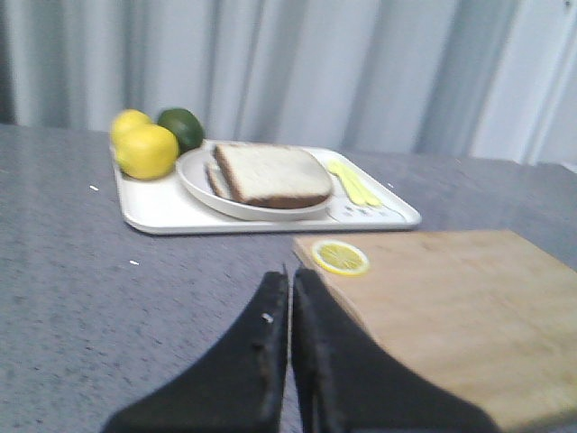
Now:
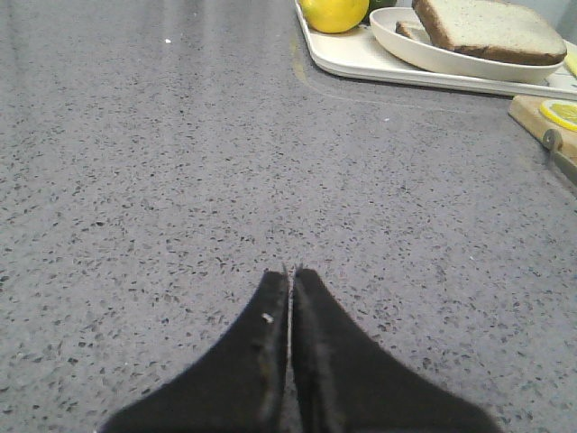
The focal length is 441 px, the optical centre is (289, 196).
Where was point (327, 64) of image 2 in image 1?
[140, 226]
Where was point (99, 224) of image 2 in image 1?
out of view
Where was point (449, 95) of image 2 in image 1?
[247, 238]
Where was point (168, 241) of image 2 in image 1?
out of view
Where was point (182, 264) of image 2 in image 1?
out of view
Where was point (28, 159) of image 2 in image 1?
out of view
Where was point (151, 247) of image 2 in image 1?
out of view
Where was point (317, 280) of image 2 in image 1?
on the gripper
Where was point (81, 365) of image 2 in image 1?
out of view
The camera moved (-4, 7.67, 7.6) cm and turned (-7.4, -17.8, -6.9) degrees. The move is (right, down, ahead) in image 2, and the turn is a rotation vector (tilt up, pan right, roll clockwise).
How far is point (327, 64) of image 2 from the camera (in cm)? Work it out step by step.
In image 1: (140, 226)
Lens distortion: small
With the camera's turn undone = (140, 226) rotated by (7.4, 17.8, 6.9) degrees = (283, 159)
Shift in y = 159 - 64 = 95 px
Pixels from centre = 159 - 196 = -37 px
Depth = (focal length * move down - pixels from centre * move ahead) / shift = (441 * 7.67 - (-37) * 7.6) / 95 = (3382.47 - (-281.2)) / 95 = 3663.67 / 95 = 38.6 cm
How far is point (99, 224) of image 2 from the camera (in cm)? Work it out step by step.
In image 1: out of view, so can't triangulate
Depth ~ 19.4 cm
